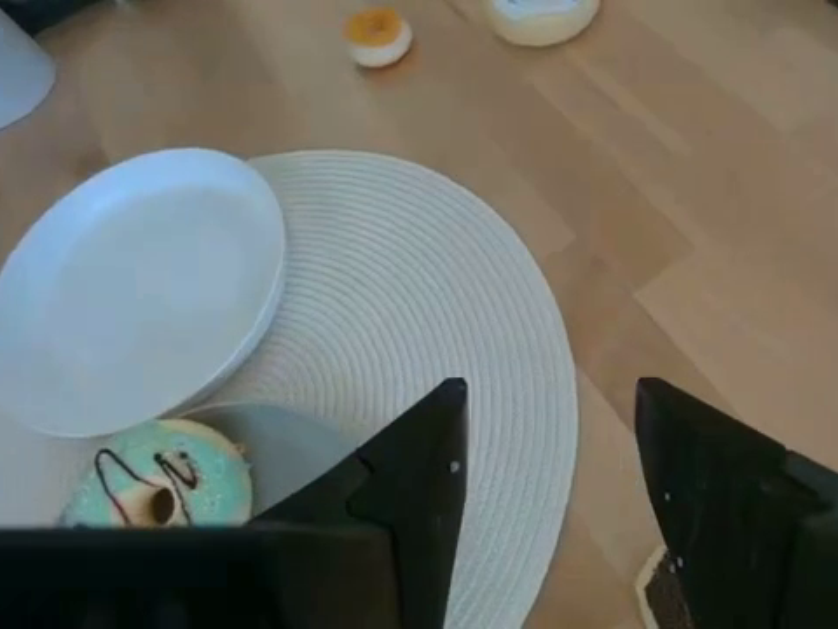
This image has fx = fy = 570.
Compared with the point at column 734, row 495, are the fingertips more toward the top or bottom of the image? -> The fingertips are closer to the top edge than the point at column 734, row 495.
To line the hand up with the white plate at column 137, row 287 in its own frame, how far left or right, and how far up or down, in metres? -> Shift 0.250 m to the left and 0.057 m down.
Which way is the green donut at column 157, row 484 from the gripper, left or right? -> From what I can see, left.
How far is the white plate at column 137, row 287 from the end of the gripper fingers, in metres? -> 0.360 m from the fingertips.
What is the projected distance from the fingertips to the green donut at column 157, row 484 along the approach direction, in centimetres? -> Close to 12.7 cm.
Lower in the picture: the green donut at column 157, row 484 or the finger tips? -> In the picture, the green donut at column 157, row 484 appears lower than the finger tips.
